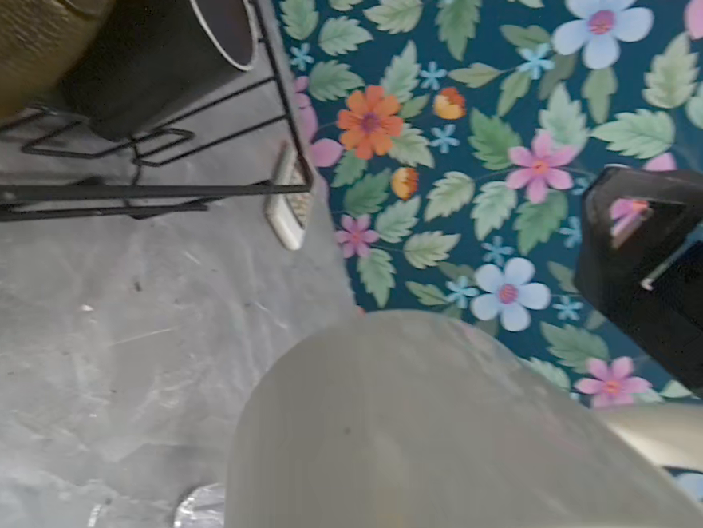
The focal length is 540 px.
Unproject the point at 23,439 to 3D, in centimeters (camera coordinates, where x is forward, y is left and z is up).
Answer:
(24.1, 16.8, -8.4)

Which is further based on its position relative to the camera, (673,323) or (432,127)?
(432,127)

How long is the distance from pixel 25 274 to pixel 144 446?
125 mm

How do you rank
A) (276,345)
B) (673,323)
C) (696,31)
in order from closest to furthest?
(673,323), (276,345), (696,31)

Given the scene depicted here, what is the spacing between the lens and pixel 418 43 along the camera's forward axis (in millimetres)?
733

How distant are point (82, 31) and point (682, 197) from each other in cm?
25.6

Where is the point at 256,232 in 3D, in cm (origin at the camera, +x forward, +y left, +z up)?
(52.5, 9.9, 2.8)

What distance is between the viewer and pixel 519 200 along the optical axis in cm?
72.0

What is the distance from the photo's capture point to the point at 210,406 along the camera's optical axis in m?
0.387

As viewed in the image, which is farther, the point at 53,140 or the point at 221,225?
the point at 221,225

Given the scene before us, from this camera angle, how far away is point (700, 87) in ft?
2.156

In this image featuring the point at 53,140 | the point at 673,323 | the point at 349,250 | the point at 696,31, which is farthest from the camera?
the point at 349,250

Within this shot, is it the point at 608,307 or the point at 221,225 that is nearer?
the point at 608,307

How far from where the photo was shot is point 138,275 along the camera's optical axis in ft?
1.154

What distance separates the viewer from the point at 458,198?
74.2cm

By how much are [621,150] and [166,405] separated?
22.66 inches

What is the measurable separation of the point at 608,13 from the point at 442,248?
0.294 meters

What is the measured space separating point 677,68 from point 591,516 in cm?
70.0

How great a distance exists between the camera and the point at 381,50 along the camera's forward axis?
74.7 cm

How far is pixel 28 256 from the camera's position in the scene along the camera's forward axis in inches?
10.71

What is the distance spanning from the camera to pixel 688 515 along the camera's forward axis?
0.236ft

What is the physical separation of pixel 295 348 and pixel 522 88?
0.653 m

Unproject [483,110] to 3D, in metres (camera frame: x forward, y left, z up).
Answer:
(0.721, -0.151, 0.172)
